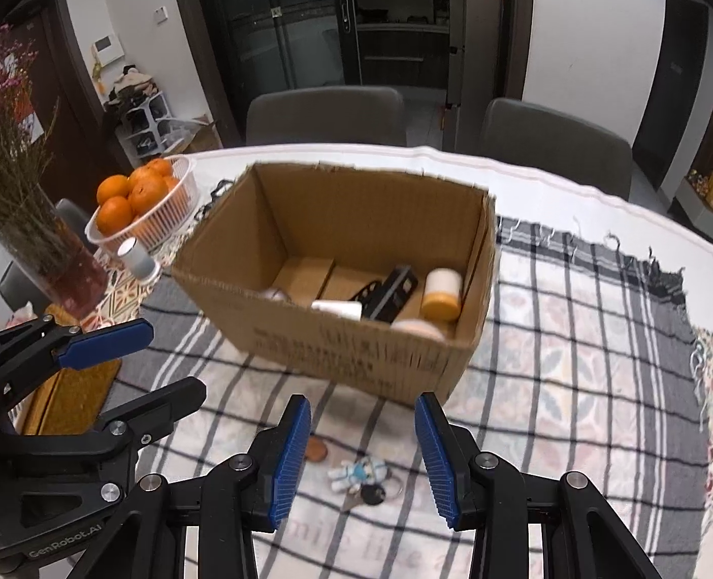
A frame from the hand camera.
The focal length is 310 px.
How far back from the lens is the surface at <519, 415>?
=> 10.3 inches
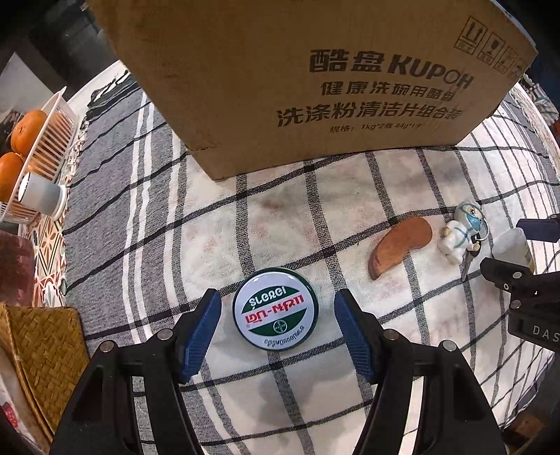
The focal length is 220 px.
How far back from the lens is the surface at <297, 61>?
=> 2.4 inches
